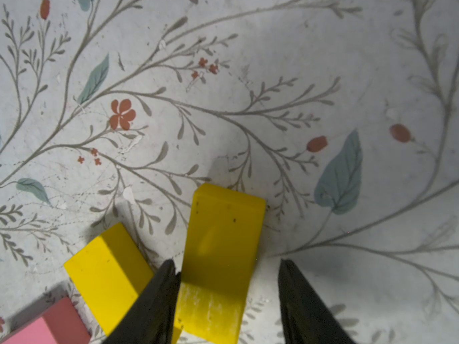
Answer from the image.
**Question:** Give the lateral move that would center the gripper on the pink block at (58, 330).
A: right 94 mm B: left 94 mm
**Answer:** B

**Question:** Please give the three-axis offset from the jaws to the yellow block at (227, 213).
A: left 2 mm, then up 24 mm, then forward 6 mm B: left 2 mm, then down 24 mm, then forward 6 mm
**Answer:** A

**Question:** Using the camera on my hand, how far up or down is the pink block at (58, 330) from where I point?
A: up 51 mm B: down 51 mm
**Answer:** B

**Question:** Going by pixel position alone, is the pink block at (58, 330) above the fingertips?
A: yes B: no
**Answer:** B

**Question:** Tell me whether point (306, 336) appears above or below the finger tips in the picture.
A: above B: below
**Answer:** B

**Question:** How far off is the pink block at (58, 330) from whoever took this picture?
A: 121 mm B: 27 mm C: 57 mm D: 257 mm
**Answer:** A

